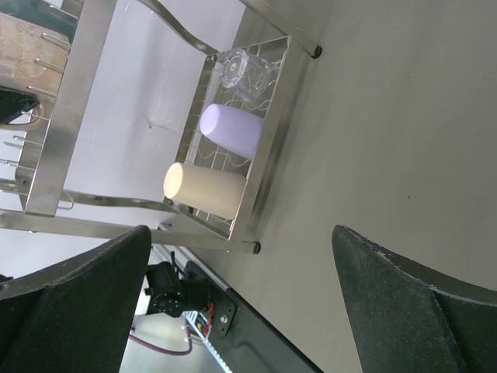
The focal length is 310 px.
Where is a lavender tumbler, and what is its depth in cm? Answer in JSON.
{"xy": [228, 126], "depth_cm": 48.4}
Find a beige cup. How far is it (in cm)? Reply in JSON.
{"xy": [211, 190], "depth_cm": 49.6}
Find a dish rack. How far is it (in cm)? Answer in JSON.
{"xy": [47, 148], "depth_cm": 33.2}
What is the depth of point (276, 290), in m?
0.518
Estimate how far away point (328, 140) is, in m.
0.503
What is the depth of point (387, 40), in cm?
45.8
